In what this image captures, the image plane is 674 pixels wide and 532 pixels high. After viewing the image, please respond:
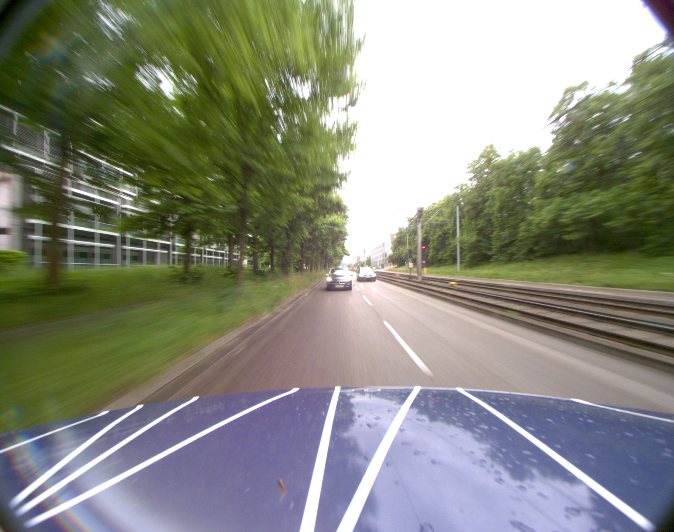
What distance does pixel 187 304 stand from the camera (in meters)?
6.16

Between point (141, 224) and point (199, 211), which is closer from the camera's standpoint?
point (199, 211)

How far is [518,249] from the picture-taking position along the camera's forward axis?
29.0 m

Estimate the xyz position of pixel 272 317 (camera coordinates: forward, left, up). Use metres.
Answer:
(7.42, 2.05, -1.54)

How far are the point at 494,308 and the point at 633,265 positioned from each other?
62.7ft

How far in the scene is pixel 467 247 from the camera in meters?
35.6

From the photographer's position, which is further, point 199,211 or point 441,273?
point 441,273

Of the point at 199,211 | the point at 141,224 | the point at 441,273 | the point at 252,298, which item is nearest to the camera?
the point at 252,298

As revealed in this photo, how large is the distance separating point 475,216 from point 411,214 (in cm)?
3547

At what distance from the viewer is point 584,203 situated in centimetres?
1964

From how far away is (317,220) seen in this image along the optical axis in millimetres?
22398

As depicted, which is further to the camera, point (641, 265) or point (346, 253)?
point (346, 253)

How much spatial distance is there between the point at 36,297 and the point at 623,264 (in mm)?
33194

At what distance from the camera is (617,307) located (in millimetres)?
8571

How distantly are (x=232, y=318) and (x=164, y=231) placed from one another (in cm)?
1399

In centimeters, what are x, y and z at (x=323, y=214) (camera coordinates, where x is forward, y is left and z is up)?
(1586, 102, 361)

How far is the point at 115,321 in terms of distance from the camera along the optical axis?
447 cm

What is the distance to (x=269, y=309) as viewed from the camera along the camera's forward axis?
318 inches

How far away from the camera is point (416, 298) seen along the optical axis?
11372 mm

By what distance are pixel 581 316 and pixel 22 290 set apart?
683 inches

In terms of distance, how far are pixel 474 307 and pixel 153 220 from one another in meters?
17.8

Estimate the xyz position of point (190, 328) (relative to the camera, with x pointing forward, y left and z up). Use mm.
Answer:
(4481, 2804, -1129)

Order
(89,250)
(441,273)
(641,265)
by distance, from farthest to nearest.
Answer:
1. (441,273)
2. (89,250)
3. (641,265)
